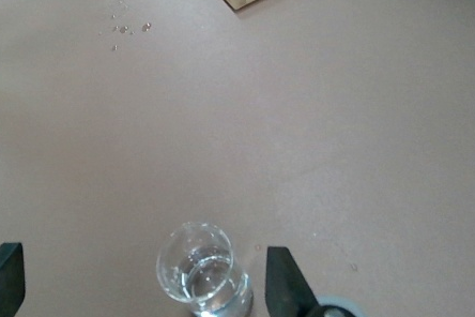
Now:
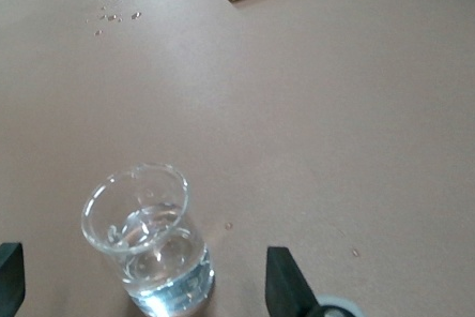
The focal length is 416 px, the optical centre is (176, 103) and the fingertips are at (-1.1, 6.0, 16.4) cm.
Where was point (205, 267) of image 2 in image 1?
[246, 288]
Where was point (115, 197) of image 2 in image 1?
[171, 240]
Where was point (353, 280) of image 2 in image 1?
[355, 291]
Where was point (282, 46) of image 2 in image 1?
[285, 65]
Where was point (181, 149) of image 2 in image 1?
[209, 177]
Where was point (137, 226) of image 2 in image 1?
[191, 262]
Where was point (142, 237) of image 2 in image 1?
[194, 265]
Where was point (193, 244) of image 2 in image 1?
[234, 269]
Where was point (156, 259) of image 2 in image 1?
[207, 282]
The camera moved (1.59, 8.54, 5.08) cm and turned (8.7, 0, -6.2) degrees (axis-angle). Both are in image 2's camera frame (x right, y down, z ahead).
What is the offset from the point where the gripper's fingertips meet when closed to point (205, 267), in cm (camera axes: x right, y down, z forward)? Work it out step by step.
In image 1: (246, 288)
Lens distortion: small
Corrected for the turn = (246, 288) rotated by (-8.7, 0, 6.2) degrees = (226, 377)
Shift in y = 377 - 267 = 110 px
Pixels from centre = 377 - 103 = 274 px
Depth = (focal length · move down - pixels from centre · move ahead) / shift = (416 · 8.54 - 274 · 5.08) / 110 = (3552.64 - 1391.92) / 110 = 2160.72 / 110 = 19.6 cm
Right of the camera = (x - centre x) · depth / focal length = (205 - 176) · 19.6 / 416 = 1.4 cm
Down from the camera = (y - centre y) · depth / focal length = (267 - 103) · 19.6 / 416 = 7.7 cm
From the fingertips = (right, down, depth) - fingertips = (1.4, 7.7, 19.6) - (-1.1, 6.0, 16.4) = (2.5, 1.7, 3.2) cm
Between the fingers? no
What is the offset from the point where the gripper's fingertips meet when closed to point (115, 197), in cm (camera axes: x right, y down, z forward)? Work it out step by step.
In image 1: (171, 240)
Lens distortion: small
Corrected for the turn = (171, 240) rotated by (-8.7, 0, 6.2) degrees = (151, 313)
Shift in y = 313 - 197 = 116 px
Pixels from centre = 313 - 103 = 210 px
Depth = (focal length · move down - pixels from centre · move ahead) / shift = (416 · 8.54 - 210 · 5.08) / 116 = (3552.64 - 1066.8) / 116 = 2485.84 / 116 = 21.4 cm
Right of the camera = (x - centre x) · depth / focal length = (115 - 176) · 21.4 / 416 = -3.1 cm
Down from the camera = (y - centre y) · depth / focal length = (197 - 103) · 21.4 / 416 = 4.8 cm
From the fingertips = (right, down, depth) - fingertips = (-3.1, 4.8, 21.4) - (-1.1, 6.0, 16.4) = (-2.0, -1.2, 5.0) cm
Between the fingers? no
